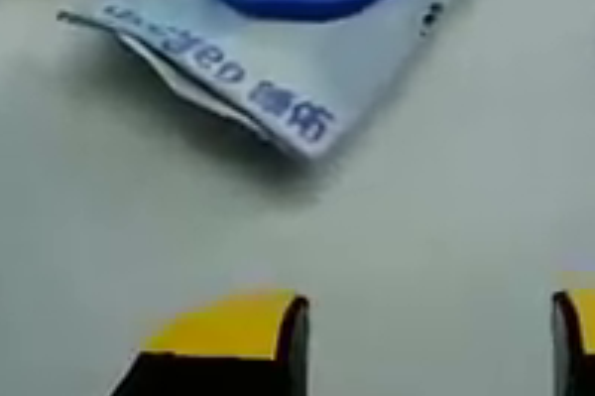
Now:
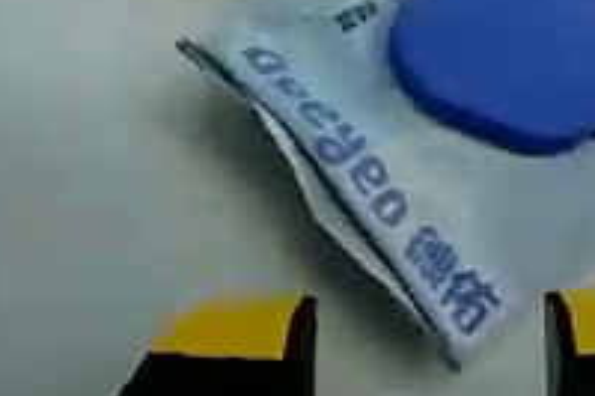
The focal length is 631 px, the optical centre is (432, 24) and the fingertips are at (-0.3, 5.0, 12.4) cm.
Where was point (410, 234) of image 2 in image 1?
[251, 87]
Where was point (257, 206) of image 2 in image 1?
[145, 113]
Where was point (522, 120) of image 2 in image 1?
out of view
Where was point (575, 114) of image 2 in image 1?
out of view
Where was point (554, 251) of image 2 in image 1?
[374, 73]
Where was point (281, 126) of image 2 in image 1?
[137, 41]
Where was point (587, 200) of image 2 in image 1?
[393, 33]
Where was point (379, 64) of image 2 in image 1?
out of view
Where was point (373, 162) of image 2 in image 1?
[211, 48]
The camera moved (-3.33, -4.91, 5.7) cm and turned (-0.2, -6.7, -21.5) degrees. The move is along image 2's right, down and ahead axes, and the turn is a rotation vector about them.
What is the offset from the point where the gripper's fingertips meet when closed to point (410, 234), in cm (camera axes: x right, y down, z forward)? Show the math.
Same point in image 1: (251, 87)
Lens distortion: small
Corrected for the turn = (251, 87) rotated by (0.2, 6.7, 21.5) degrees = (317, 28)
Disparity in y = 28 − 234 = -206 px
Pixels from centre = 28 − 24 = 4 px
Depth = (focal length × move down − pixels from centre × move ahead) ÷ disparity = (631 × (-4.91) − 4 × 5.7) ÷ (-206) = (-3098.21 − 22.8) ÷ (-206) = -3121.01 ÷ (-206) = 15.2 cm
Right of the camera ≈ -0.5 cm
Down from the camera ≈ 5.2 cm
Offset = (right, down, depth) − fingertips = (-0.5, 5.2, 15.2) − (-0.3, 5.0, 12.4) = (-0.2, 0.2, 2.8) cm
Is that point where the fingertips would close? no
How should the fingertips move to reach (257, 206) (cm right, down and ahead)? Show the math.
Same point in image 1: (145, 113)
Lens distortion: noticeable, but triangulation still works here
Corrected for the turn = (145, 113) rotated by (0.2, 6.7, 21.5) degrees = (217, 14)
Disparity in y = 14 − 206 = -192 px
Pixels from centre = 14 − 24 = -10 px
Depth = (focal length × move down − pixels from centre × move ahead) ÷ disparity = (631 × (-4.91) − (-10) × 5.7) ÷ (-192) = (-3098.21 − (-57)) ÷ (-192) = -3041.21 ÷ (-192) = 15.8 cm
Right of the camera ≈ -4.6 cm
Down from the camera ≈ 4.8 cm
Offset = (right, down, depth) − fingertips = (-4.6, 4.8, 15.8) − (-0.3, 5.0, 12.4) = (-4.3, -0.2, 3.4) cm
Is that point where the fingertips would close? no
